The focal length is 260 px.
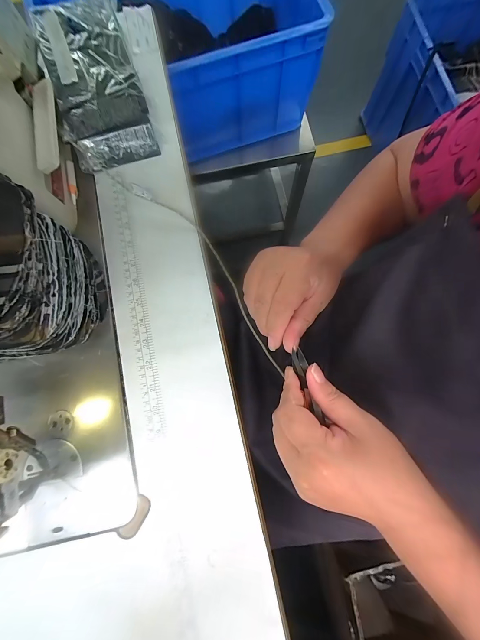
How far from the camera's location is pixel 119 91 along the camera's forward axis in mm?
291

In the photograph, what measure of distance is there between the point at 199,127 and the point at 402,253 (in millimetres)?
536

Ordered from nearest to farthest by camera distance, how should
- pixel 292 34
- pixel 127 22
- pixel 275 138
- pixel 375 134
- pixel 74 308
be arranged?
pixel 74 308, pixel 127 22, pixel 292 34, pixel 275 138, pixel 375 134

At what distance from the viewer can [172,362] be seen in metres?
0.299

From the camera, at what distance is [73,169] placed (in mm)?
346

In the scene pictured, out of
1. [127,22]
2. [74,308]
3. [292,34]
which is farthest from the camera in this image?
[292,34]

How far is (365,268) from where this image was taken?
294 mm

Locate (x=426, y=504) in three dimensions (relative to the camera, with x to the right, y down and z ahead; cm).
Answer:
(12.1, 12.0, 16.5)

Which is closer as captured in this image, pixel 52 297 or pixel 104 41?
pixel 52 297

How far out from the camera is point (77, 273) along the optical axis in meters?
0.268

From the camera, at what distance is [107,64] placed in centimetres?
29.6

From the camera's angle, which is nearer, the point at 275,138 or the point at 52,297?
the point at 52,297

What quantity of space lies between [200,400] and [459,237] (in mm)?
281

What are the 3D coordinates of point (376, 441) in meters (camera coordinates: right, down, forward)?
(0.098, 0.087, 0.184)

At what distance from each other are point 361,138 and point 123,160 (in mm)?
1184

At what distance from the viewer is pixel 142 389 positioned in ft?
0.960

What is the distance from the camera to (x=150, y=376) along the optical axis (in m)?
0.295

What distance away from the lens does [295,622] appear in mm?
704

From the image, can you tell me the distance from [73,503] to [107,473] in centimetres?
4.3

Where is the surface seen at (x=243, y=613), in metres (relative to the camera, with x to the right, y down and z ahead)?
(0.003, 0.312, 0.271)

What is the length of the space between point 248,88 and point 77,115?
0.379 metres

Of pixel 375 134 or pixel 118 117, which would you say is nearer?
pixel 118 117

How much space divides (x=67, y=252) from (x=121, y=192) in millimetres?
128
